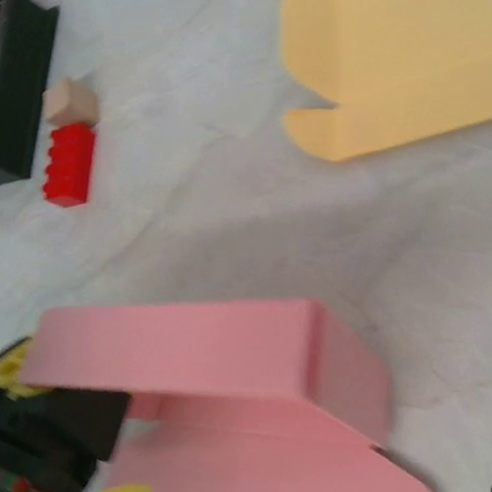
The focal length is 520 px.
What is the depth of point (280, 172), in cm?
34.0
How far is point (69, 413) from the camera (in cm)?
23.5
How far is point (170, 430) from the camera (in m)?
0.344
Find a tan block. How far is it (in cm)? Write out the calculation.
Pixel: (69, 101)
Edges: (71, 80), (71, 123)
Span in the image = 123 - 80 = 43 px
Physical span ~ 3.5 cm
Distance from the camera = focal length * physical span / span in the image = 520 * 3.5 / 43 = 42.3 cm
